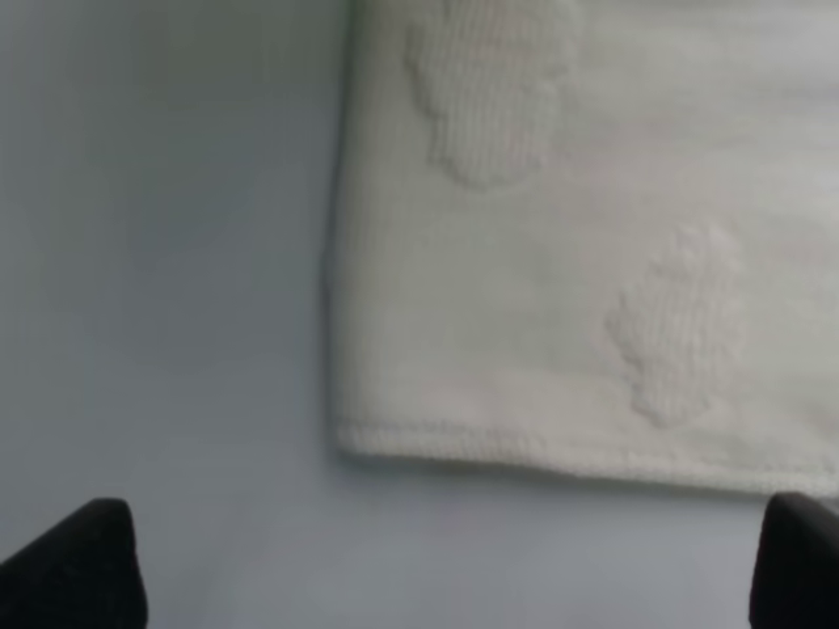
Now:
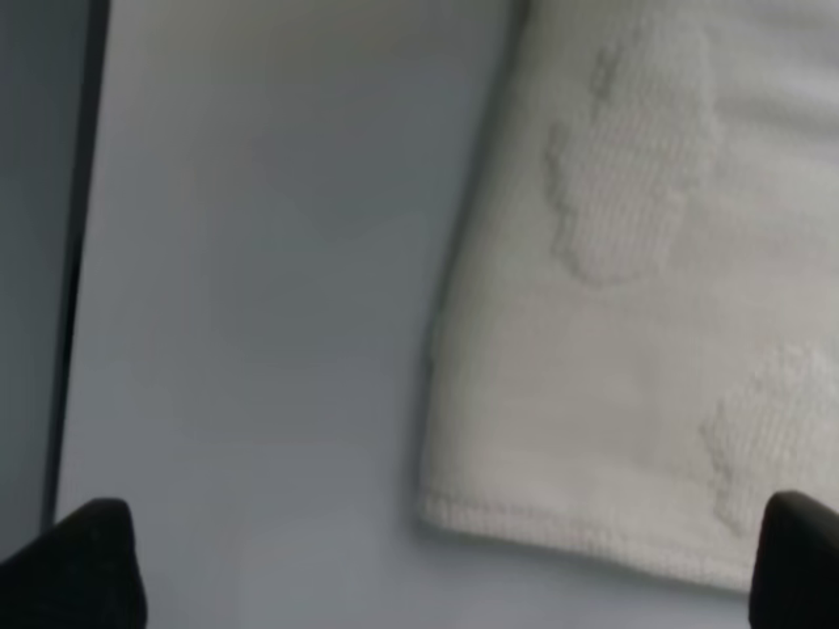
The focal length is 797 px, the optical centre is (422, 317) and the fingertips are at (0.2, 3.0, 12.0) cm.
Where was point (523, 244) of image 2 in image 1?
[398, 156]
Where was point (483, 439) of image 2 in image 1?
[385, 359]
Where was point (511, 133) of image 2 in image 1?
[369, 42]
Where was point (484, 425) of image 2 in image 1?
[384, 345]
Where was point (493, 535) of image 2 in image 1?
[409, 453]
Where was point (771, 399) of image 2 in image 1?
[673, 283]
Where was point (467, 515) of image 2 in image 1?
[379, 437]
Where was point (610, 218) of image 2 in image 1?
[482, 117]
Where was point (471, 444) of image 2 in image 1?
[373, 366]
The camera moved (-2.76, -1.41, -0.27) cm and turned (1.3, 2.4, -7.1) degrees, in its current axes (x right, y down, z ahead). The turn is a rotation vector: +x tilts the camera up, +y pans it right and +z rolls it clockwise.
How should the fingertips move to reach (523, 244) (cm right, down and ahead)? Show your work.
In image 1: (398, 156)
Lens distortion: small
With the camera's turn undone = (398, 156) rotated by (-1.3, -2.4, 7.1) degrees = (384, 171)
Shift in x = 384 - 523 = -139 px
Pixels from centre = 384 - 422 = -38 px
Depth = (focal length * move right - pixels from centre * move ahead) / shift = (797 * (-2.76) - (-38) * (-0.27)) / (-139) = (-2199.72 - 10.26) / (-139) = -2209.98 / (-139) = 15.9 cm
Right of the camera = (x - centre x) * depth / focal length = (523 - 422) * 15.9 / 797 = 2.0 cm
Down from the camera = (y - centre y) * depth / focal length = (244 - 317) * 15.9 / 797 = -1.5 cm
Offset = (right, down, depth) - fingertips = (2.0, -1.5, 15.9) - (0.2, 3.0, 12.0) = (1.8, -4.5, 3.9) cm
Is that point where the fingertips would close? no
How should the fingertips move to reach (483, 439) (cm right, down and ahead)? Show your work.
In image 1: (385, 359)
Lens distortion: small
With the camera's turn undone = (385, 359) rotated by (-1.3, -2.4, 7.1) degrees = (345, 370)
Shift in x = 345 - 483 = -138 px
Pixels from centre = 345 - 422 = -77 px
Depth = (focal length * move right - pixels from centre * move ahead) / shift = (797 * (-2.76) - (-77) * (-0.27)) / (-138) = (-2199.72 - 20.79) / (-138) = -2220.51 / (-138) = 16.1 cm
Right of the camera = (x - centre x) * depth / focal length = (483 - 422) * 16.1 / 797 = 1.2 cm
Down from the camera = (y - centre y) * depth / focal length = (439 - 317) * 16.1 / 797 = 2.5 cm
Offset = (right, down, depth) - fingertips = (1.2, 2.5, 16.1) - (0.2, 3.0, 12.0) = (1.0, -0.5, 4.1) cm
Is that point where the fingertips would close? no
